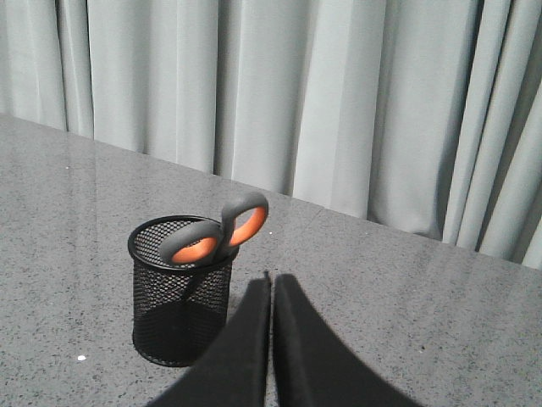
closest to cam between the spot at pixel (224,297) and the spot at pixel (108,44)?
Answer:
the spot at pixel (224,297)
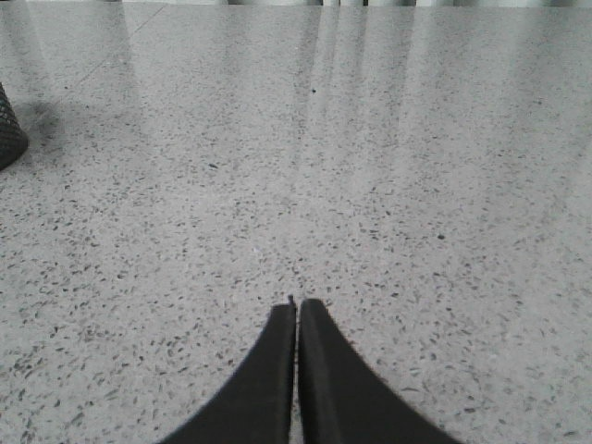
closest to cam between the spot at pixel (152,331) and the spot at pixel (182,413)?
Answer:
the spot at pixel (182,413)
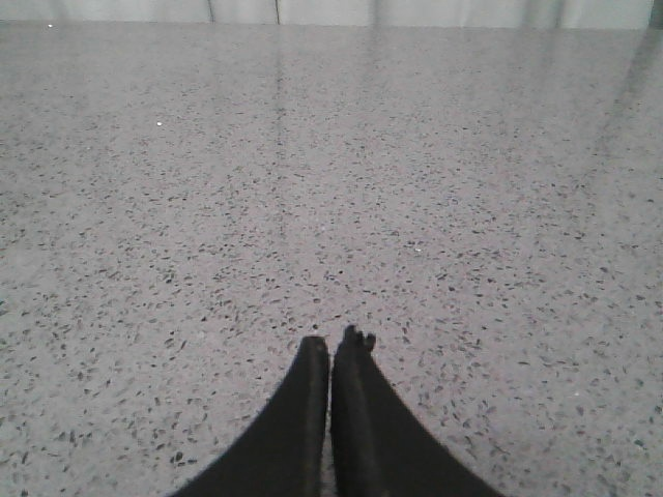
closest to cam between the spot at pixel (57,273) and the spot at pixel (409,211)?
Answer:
the spot at pixel (57,273)
